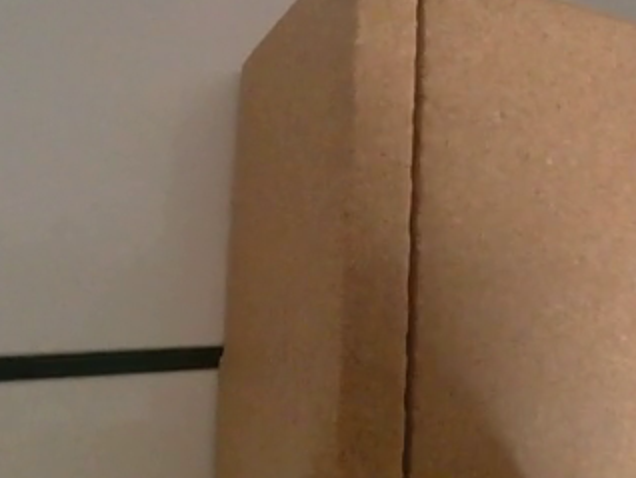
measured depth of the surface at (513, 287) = 90 millimeters
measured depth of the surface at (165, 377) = 128 millimeters
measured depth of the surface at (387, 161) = 85 millimeters
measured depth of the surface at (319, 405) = 85 millimeters
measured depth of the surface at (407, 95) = 87 millimeters
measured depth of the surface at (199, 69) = 137 millimeters
